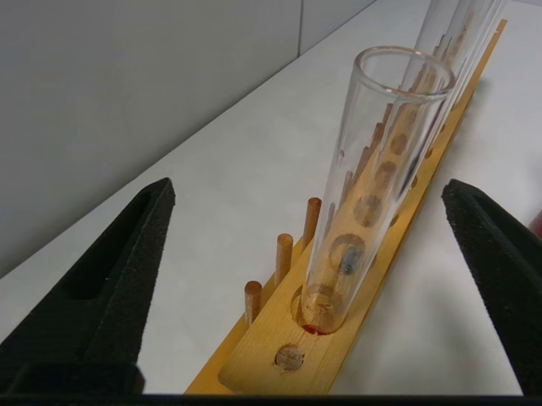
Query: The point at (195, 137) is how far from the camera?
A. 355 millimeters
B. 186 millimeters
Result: A.
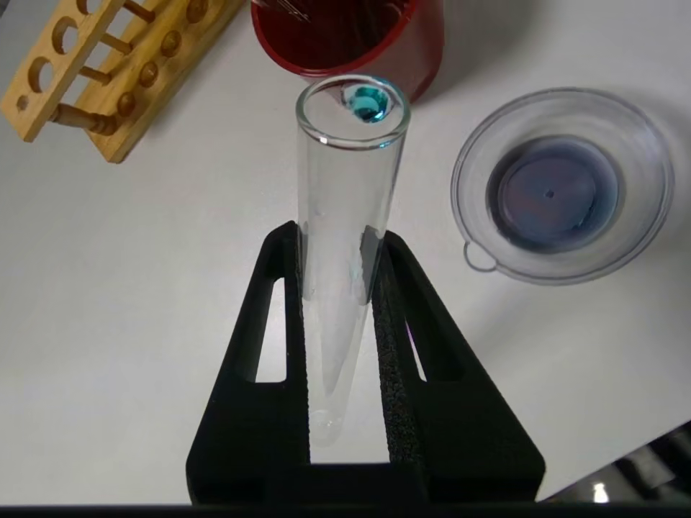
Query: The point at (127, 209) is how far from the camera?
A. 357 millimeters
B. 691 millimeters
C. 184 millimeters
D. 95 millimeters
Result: A.
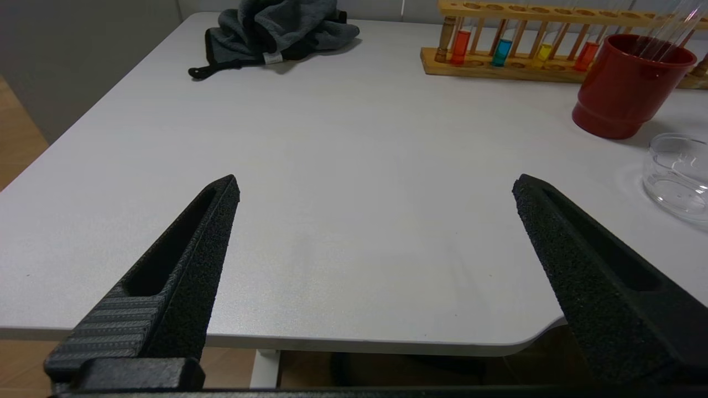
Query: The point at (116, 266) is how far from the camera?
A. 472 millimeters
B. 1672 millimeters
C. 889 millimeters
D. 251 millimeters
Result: D.
